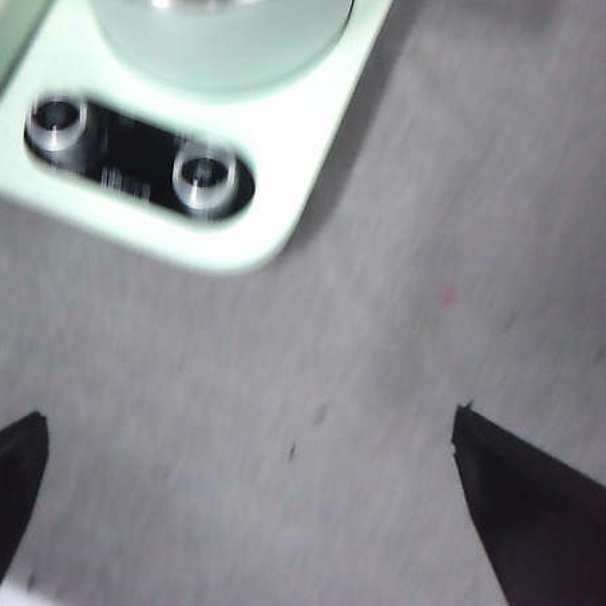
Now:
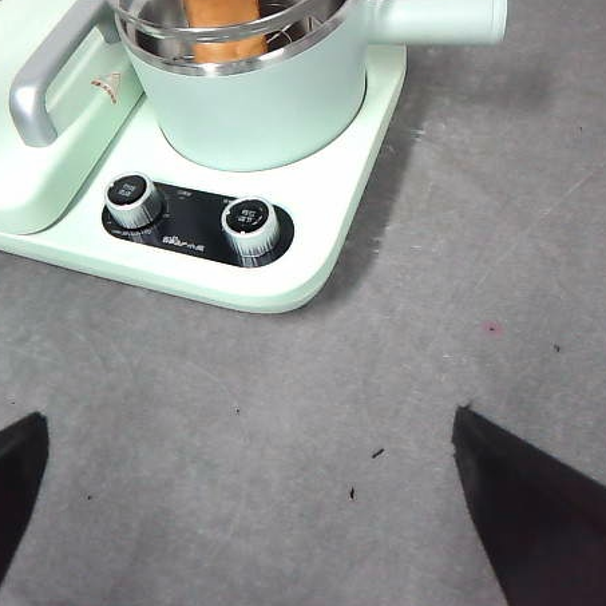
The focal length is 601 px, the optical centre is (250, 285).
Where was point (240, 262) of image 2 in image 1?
[193, 219]
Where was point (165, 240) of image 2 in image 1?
[103, 178]
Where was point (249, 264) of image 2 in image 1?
[203, 222]
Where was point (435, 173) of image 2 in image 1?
[416, 99]
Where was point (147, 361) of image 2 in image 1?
[83, 300]
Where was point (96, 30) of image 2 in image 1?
out of view
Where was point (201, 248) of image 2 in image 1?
[147, 189]
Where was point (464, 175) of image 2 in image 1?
[448, 107]
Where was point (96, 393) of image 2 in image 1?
[26, 332]
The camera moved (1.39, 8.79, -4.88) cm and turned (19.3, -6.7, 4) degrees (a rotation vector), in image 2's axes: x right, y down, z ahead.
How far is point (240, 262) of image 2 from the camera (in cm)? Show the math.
Same point in image 1: (193, 219)
Lens distortion: small
Without the rotation = (193, 219) rotated by (-19.3, 6.7, -4) degrees = (266, 426)
Disparity in y = 426 - 262 = 164 px
Pixels from centre = 426 - 285 = 141 px
Depth = (focal length * move down - pixels from centre * move ahead) / disparity = (601 * 8.79 - 141 * (-4.88)) / 164 = (5282.79 - (-688.08)) / 164 = 5970.87 / 164 = 36.4 cm
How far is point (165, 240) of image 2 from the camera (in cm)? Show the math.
Same point in image 1: (103, 178)
Lens distortion: small
Without the rotation = (103, 178) rotated by (-19.3, 6.7, -4) degrees = (176, 390)
Disparity in y = 390 - 240 = 150 px
Pixels from centre = 390 - 285 = 105 px
Depth = (focal length * move down - pixels from centre * move ahead) / disparity = (601 * 8.79 - 105 * (-4.88)) / 150 = (5282.79 - (-512.4)) / 150 = 5795.19 / 150 = 38.6 cm
